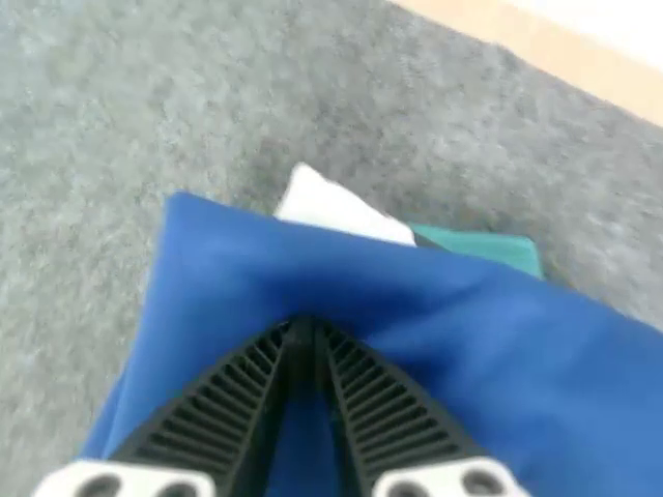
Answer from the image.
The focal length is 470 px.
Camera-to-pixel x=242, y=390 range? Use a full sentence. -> The camera is separated from pixel x=242, y=390 by 10 cm.
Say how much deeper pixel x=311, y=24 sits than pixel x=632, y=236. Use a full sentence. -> Relative to the camera, pixel x=311, y=24 is deeper than pixel x=632, y=236 by 5 cm.
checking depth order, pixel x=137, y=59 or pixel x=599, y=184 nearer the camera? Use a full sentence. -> Comparing pixel x=137, y=59 with pixel x=599, y=184, the nearer to the camera is pixel x=599, y=184.
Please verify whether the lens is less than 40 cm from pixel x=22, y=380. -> yes
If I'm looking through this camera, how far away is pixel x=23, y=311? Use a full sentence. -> Pixel x=23, y=311 appears at a camera distance of 21 cm.
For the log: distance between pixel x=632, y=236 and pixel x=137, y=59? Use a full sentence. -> The Euclidean distance from pixel x=632, y=236 to pixel x=137, y=59 measures 25 cm.
